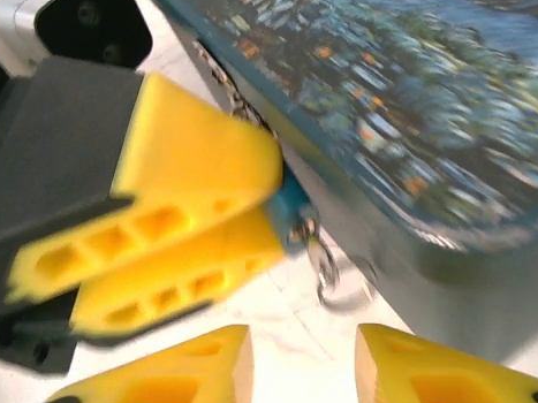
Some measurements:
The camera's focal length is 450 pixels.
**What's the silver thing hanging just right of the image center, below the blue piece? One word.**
Ring

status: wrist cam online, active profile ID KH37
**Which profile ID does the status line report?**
The active profile ID is KH37.

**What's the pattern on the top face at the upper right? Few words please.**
Painterly blue-green print with orange spots

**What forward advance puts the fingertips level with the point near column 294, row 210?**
2.5 cm.

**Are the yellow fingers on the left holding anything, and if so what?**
Yes, they're pinching a small blue object with a metal ring on its end.

